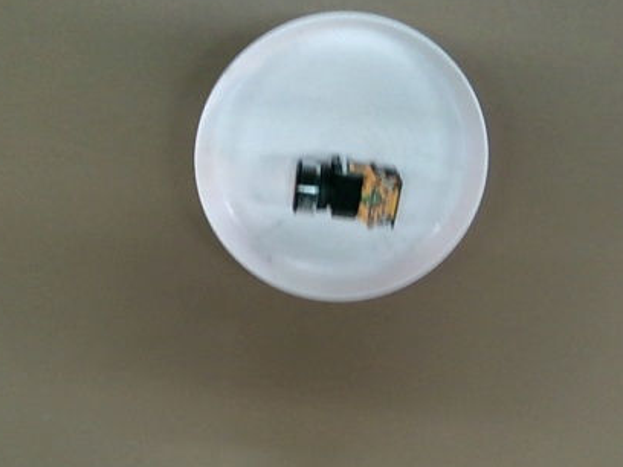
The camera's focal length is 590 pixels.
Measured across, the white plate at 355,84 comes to 18.3 cm.
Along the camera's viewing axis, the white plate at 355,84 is 36.1 cm out.
